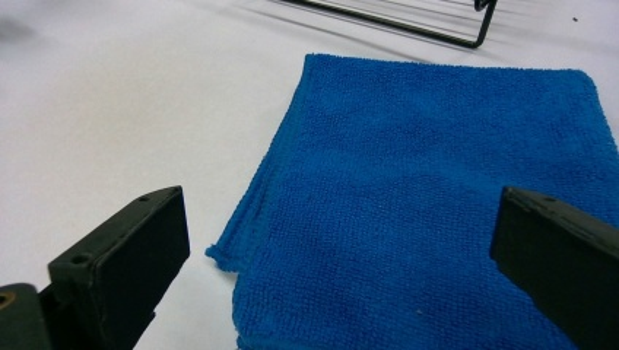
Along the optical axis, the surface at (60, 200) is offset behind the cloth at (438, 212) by 5.5 centimeters.
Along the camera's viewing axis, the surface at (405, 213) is 14.0 centimeters out.
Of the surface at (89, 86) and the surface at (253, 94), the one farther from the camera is the surface at (89, 86).
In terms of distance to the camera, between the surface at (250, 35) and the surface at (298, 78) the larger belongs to the surface at (250, 35).
